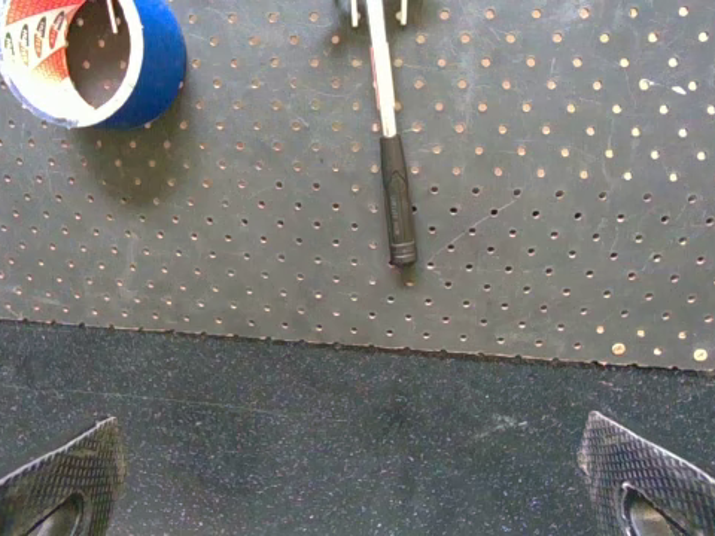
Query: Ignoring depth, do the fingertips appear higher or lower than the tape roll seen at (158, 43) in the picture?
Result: In the picture, the fingertips appear lower than the tape roll seen at (158, 43).
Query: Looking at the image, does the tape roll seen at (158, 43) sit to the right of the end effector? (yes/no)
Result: no
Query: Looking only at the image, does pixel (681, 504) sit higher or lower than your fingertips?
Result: Pixel (681, 504) is lower in the image.
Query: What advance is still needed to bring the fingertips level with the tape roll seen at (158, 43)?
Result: Close to 23.3 cm.
